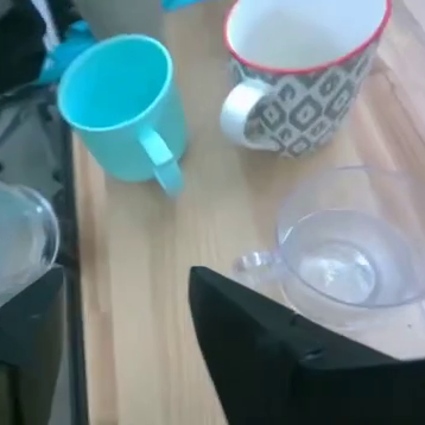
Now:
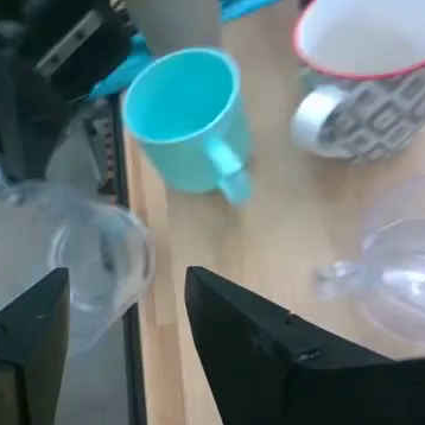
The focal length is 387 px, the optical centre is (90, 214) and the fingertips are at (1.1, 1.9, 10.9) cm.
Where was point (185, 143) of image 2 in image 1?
[119, 131]
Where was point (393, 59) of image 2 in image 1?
[313, 56]
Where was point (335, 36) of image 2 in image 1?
[261, 31]
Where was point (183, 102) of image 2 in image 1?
[120, 90]
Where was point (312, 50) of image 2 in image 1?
[239, 43]
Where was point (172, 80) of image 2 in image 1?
[109, 66]
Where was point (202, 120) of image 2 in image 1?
[136, 109]
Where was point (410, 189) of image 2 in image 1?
[323, 181]
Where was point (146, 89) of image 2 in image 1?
[83, 75]
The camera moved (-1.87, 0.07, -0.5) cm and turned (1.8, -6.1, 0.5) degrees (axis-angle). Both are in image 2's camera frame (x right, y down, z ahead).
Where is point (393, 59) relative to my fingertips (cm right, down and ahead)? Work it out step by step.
Match in image 1: (313, 56)
Lens distortion: small
With the camera's turn undone = (313, 56) rotated by (-1.8, 6.1, -0.5) degrees = (367, 57)
Shift in x = 367 - 393 = -26 px
Pixels from centre = 367 - 90 = 277 px
Depth = (focal length · move right - pixels from centre · move ahead) / shift = (387 · (-1.87) - 277 · (-0.5)) / (-26) = (-723.69 - (-138.5)) / (-26) = -585.19 / (-26) = 22.5 cm
Right of the camera ≈ 17.9 cm
Down from the camera ≈ -9.1 cm
Offset = (right, down, depth) - fingertips = (17.9, -9.1, 22.5) - (1.1, 1.9, 10.9) = (16.8, -11.0, 11.6) cm
Would the fingertips close on that exact spot? no
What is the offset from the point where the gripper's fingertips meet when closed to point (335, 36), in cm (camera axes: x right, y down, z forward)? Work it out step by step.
Match in image 1: (261, 31)
Lens distortion: small
With the camera's turn undone = (261, 31) rotated by (-1.8, 6.1, -0.5) degrees = (308, 34)
Shift in x = 308 - 335 = -27 px
Pixels from centre = 308 - 90 = 218 px
Depth = (focal length · move right - pixels from centre · move ahead) / shift = (387 · (-1.87) - 218 · (-0.5)) / (-27) = (-723.69 - (-109)) / (-27) = -614.69 / (-27) = 22.8 cm
Right of the camera ≈ 14.6 cm
Down from the camera ≈ -10.7 cm
Offset = (right, down, depth) - fingertips = (14.6, -10.7, 22.8) - (1.1, 1.9, 10.9) = (13.5, -12.6, 11.9) cm
Would the fingertips close on that exact spot? no
